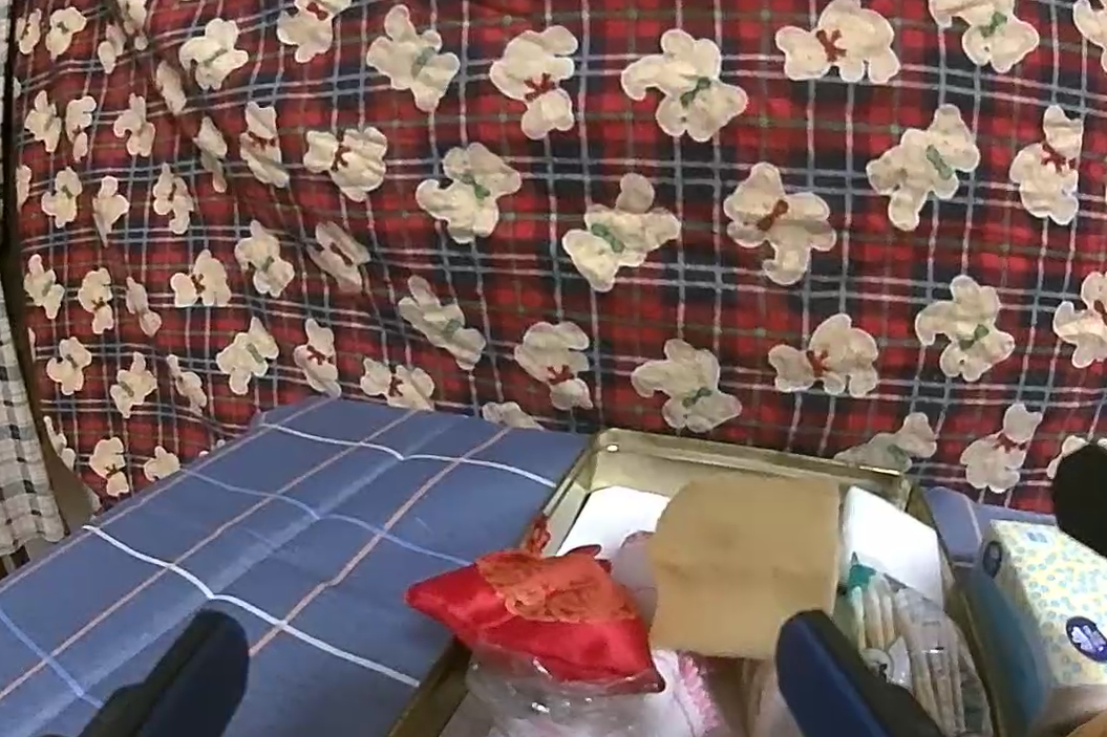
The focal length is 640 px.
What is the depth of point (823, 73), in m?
0.305
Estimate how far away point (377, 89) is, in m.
0.414
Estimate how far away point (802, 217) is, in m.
0.350
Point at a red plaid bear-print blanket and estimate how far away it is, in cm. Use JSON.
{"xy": [634, 83], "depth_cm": 35.1}
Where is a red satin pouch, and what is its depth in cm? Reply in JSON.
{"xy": [539, 620], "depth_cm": 19.6}
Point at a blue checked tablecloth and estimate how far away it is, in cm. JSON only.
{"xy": [190, 554], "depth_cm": 33.5}
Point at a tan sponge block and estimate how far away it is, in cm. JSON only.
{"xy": [746, 559], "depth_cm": 20.1}
